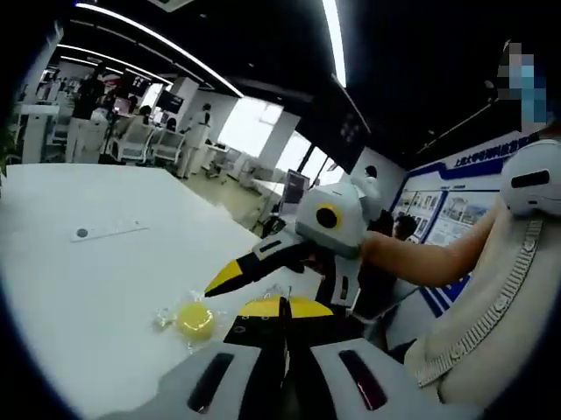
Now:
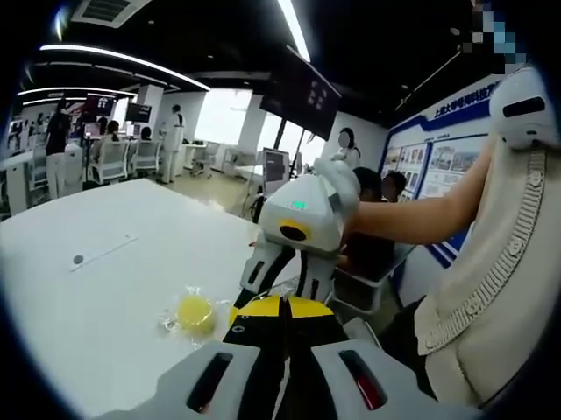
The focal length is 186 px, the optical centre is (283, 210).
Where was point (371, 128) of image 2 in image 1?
[391, 167]
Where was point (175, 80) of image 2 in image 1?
[212, 79]
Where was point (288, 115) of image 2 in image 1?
[318, 142]
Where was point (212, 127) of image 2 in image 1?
[237, 134]
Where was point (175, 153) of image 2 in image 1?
[195, 150]
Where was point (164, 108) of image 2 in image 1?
[195, 103]
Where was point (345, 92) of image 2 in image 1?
[375, 129]
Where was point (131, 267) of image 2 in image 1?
[136, 255]
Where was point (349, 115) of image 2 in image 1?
[374, 152]
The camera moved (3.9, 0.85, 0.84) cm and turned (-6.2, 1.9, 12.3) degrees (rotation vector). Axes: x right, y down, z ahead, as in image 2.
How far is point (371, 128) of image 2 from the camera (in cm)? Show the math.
Same point in image 1: (391, 167)
Lens distortion: too large to triangulate
Depth ≈ 402.9 cm
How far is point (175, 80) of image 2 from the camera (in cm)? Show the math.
Same point in image 1: (212, 79)
Lens distortion: too large to triangulate
Depth ≈ 389.5 cm
